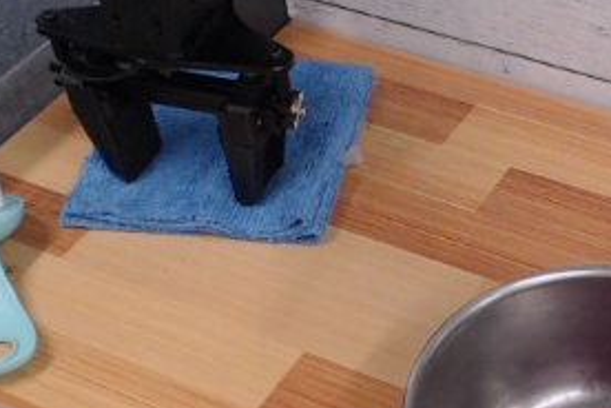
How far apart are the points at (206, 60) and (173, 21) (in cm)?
1.9
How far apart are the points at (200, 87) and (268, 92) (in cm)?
2.7
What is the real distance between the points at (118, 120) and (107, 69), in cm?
2.1
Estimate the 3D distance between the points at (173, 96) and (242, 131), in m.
0.03
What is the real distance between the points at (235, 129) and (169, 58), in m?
0.03
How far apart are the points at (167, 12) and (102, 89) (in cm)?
5.8
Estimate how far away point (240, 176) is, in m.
0.51
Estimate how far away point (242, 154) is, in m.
0.50
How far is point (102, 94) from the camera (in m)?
0.51
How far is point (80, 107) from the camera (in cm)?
51.0
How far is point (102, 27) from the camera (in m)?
0.50
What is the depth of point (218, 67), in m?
0.48
